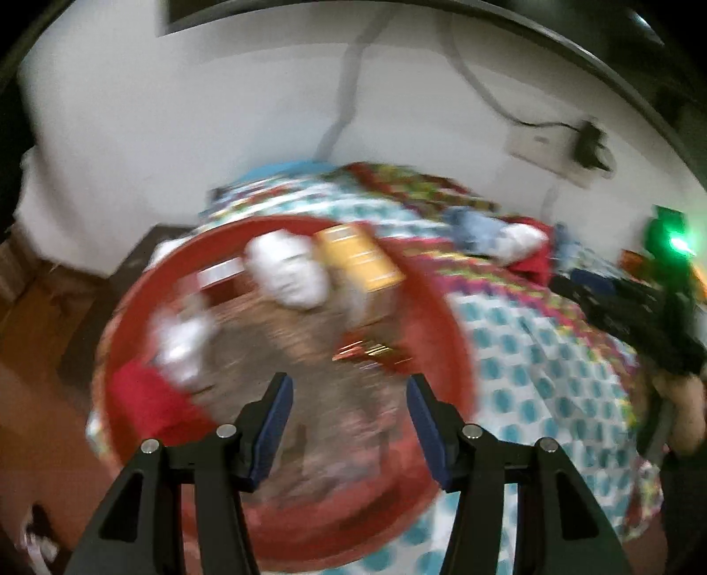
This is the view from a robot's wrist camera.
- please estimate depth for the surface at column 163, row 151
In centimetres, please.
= 42.0
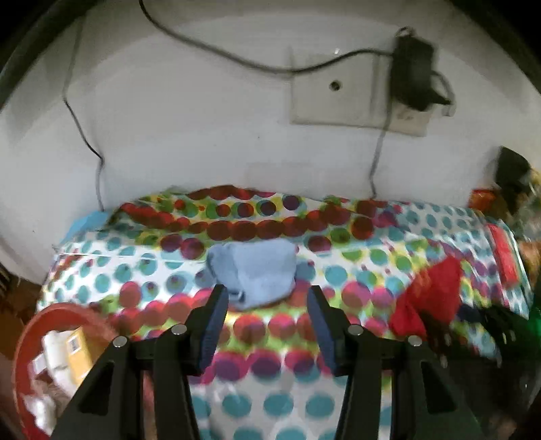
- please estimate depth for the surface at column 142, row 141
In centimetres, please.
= 20.0
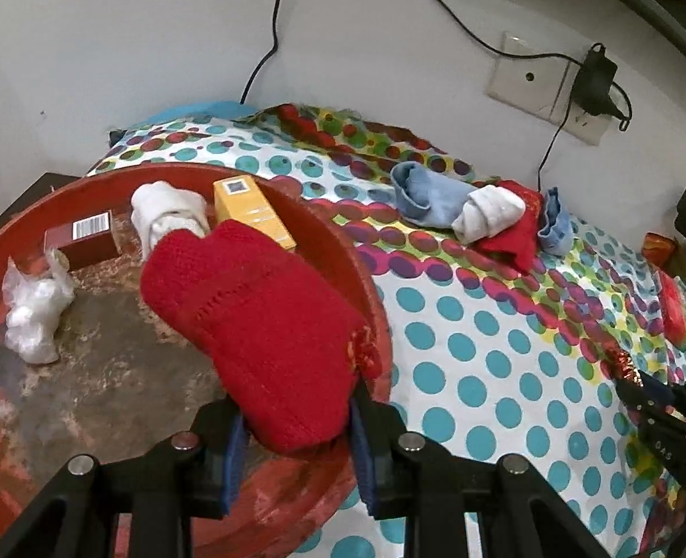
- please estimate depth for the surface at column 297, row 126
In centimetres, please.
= 40.7
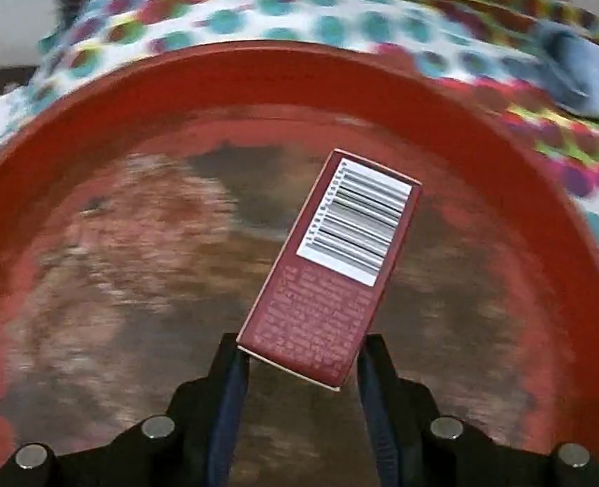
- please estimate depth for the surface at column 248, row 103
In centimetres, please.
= 23.0
